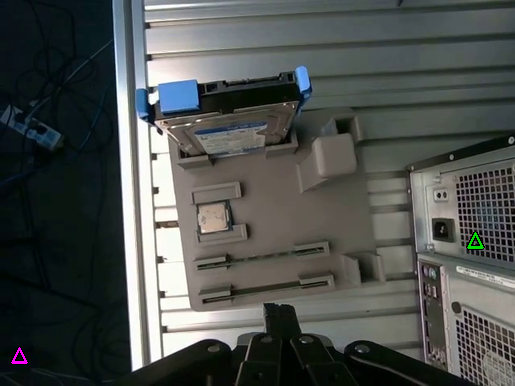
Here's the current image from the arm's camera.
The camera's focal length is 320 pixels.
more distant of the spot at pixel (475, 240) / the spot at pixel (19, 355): the spot at pixel (19, 355)
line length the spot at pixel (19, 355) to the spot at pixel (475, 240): 57.8 inches
